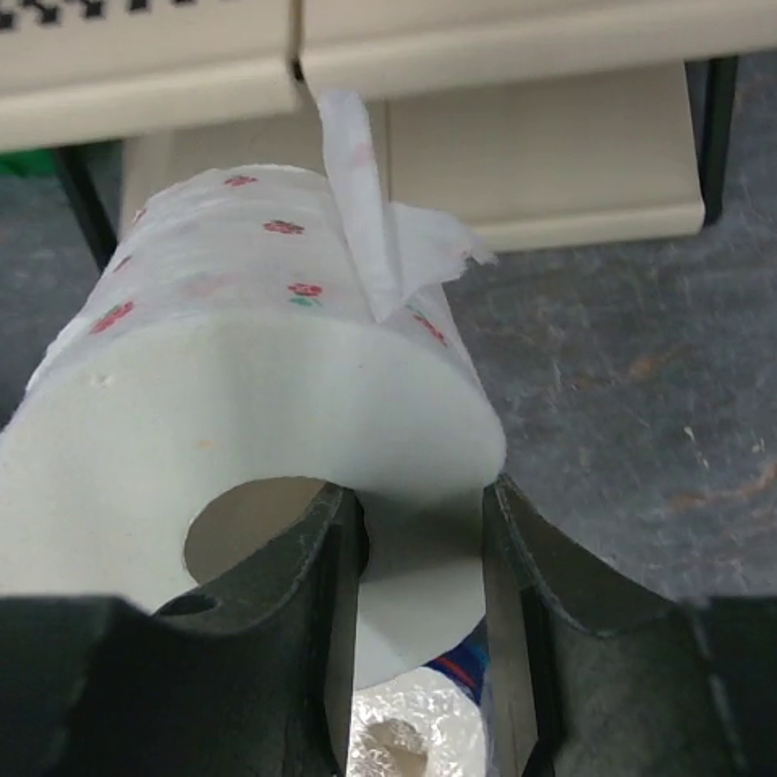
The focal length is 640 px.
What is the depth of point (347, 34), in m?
0.285
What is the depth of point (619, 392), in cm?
46.4
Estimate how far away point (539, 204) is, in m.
0.471
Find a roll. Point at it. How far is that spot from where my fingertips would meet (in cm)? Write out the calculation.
Where the fingertips would meet: pixel (422, 478), depth ≈ 14.9 cm
Roll: pixel (227, 360), depth ≈ 10.6 cm
Forward = object depth - fingertip depth = 10.6 - 14.9 = -4.3 cm
Right of the fingertips ≈ -3.2 cm
Down from the fingertips ≈ -2.6 cm
Total distance = √(forward² + right² + down²) = √((-4.3)² + (-3.2)² + (-2.6)²) = 6.0 cm
